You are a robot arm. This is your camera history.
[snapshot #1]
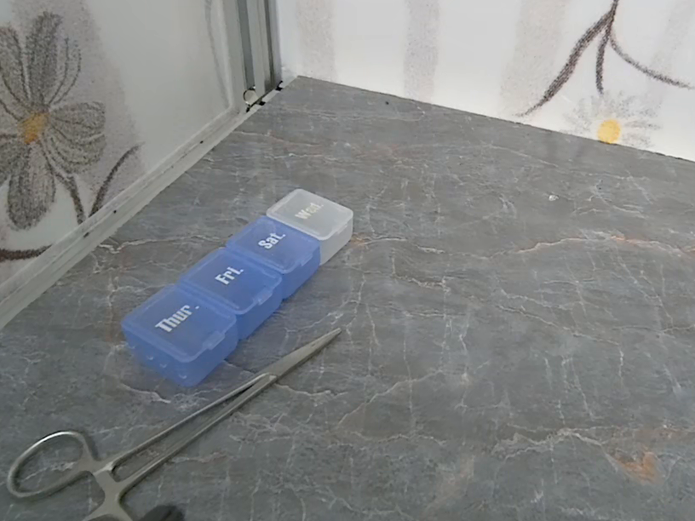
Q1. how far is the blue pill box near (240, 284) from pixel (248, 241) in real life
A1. Roughly 0.029 meters.

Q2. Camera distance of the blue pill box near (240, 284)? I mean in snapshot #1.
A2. Roughly 0.273 meters.

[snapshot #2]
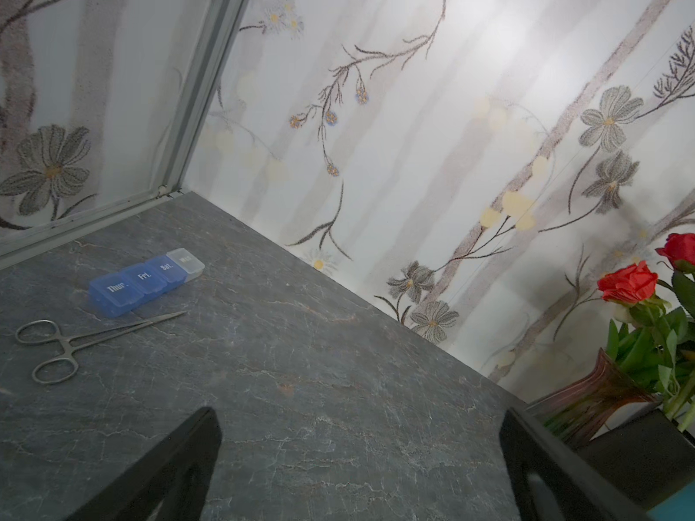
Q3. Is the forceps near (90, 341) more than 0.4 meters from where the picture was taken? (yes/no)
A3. No.

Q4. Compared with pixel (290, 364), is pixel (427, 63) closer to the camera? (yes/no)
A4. No.

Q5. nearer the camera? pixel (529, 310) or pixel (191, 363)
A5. Pixel (191, 363).

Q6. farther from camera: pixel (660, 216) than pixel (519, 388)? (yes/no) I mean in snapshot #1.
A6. Yes.

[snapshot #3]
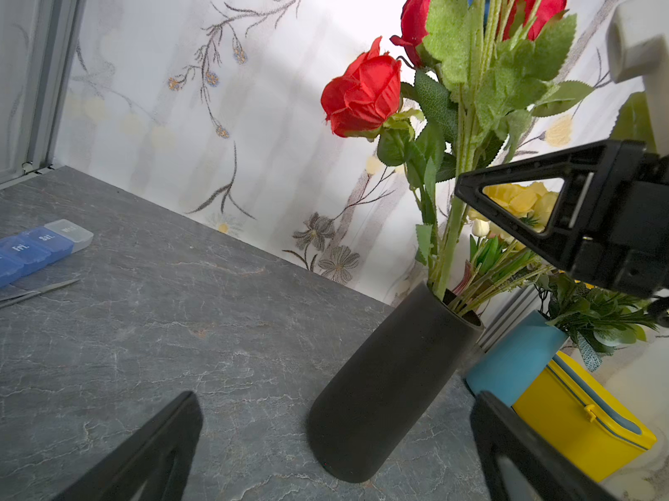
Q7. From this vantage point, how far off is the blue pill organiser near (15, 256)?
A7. Roughly 0.269 meters.

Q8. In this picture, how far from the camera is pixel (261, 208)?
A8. Roughly 0.601 meters.

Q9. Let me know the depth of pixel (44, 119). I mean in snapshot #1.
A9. Roughly 0.358 meters.

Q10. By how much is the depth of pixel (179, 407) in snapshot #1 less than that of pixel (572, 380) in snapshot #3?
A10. 0.336 meters.

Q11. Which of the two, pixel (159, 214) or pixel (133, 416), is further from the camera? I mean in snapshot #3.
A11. Pixel (159, 214).

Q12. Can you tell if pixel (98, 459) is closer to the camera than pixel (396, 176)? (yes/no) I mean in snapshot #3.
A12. Yes.

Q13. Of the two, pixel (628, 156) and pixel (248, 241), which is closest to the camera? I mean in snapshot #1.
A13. Pixel (248, 241).

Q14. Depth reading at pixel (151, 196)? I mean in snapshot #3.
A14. Roughly 0.541 meters.

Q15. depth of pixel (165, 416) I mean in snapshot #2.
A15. Roughly 0.252 meters.

